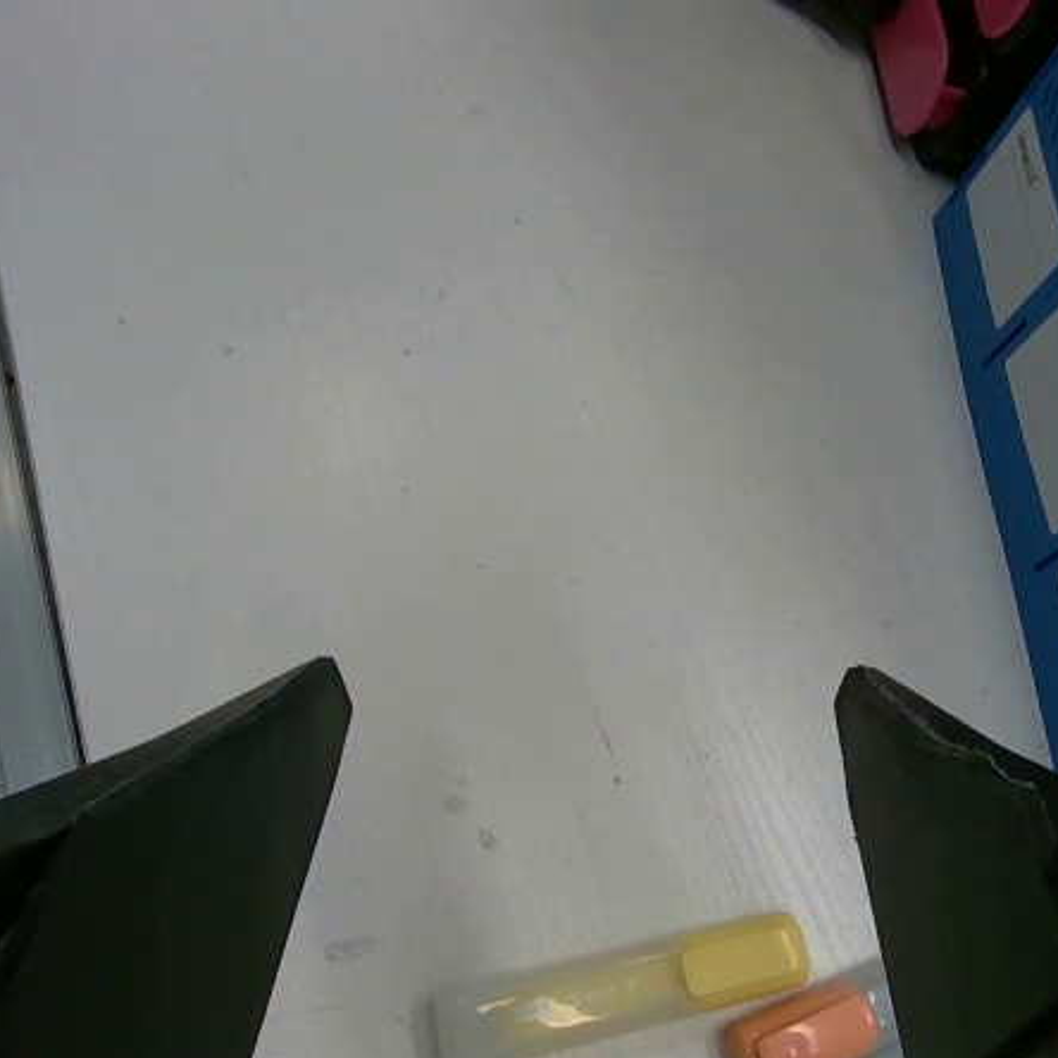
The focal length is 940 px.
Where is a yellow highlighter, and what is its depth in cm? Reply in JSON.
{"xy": [594, 999], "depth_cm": 28.1}
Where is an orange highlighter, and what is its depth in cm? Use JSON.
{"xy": [823, 1030], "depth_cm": 28.5}
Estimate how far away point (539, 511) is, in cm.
35.3
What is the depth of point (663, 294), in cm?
41.5
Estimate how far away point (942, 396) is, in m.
0.435
